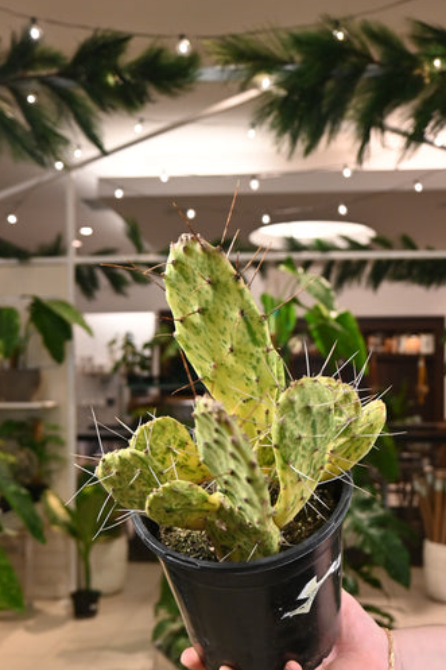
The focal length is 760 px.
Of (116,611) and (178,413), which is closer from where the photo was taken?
(116,611)

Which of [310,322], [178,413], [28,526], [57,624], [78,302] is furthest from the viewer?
[178,413]

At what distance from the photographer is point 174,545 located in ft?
2.25

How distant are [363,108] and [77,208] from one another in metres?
4.27

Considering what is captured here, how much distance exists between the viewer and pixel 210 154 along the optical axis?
20.7 feet

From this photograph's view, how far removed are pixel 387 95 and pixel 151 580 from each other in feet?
12.5

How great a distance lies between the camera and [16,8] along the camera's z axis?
3.99m

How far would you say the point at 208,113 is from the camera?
4.01 meters

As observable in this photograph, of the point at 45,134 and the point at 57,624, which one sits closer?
the point at 45,134

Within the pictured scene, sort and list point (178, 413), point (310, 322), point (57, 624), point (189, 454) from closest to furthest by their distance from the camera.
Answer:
point (189, 454) → point (310, 322) → point (57, 624) → point (178, 413)

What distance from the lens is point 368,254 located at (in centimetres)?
449

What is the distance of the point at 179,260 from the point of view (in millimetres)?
571

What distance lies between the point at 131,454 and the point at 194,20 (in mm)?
3944

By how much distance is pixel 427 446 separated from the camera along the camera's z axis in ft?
21.5

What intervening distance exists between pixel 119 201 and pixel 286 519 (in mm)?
5047

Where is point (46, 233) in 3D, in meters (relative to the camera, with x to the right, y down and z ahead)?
(-1.31, -0.74, 5.82)

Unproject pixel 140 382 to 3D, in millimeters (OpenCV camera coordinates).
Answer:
(-615, 359, 5725)

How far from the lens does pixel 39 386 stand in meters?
4.70

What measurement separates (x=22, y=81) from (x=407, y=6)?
7.46 feet

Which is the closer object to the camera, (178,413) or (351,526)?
(351,526)

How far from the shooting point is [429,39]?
2.52 m

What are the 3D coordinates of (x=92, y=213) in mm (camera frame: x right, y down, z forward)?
(-985, -907, 5917)

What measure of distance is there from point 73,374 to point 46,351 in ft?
0.72
